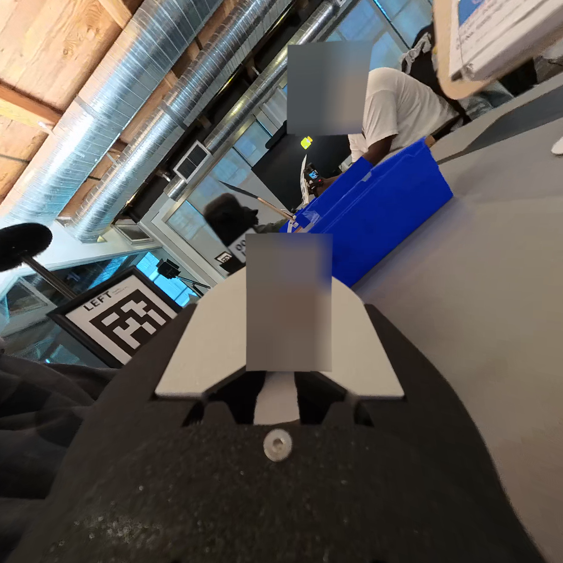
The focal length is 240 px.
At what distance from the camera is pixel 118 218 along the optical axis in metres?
4.446

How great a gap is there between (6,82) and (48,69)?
359 millimetres

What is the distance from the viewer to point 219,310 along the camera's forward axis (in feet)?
0.298

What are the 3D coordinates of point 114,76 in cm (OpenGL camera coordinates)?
(-153.1, 188.3, -216.5)

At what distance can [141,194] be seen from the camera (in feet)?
15.235

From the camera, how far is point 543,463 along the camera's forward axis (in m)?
0.106

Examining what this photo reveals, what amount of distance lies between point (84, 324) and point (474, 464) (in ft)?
2.554

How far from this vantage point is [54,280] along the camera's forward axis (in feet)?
4.671

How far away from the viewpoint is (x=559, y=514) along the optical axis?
9.3 cm

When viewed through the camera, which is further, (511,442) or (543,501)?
(511,442)

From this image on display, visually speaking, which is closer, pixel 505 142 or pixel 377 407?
pixel 377 407

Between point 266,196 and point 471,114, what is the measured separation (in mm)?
4254

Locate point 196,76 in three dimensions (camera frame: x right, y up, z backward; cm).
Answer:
(-100.4, 241.8, -278.5)

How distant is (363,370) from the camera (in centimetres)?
6.9

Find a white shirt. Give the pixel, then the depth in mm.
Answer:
(402, 106), 1100 mm

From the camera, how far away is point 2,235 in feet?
4.120

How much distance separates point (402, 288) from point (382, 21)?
6503 millimetres

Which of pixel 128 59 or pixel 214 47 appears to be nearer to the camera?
pixel 128 59
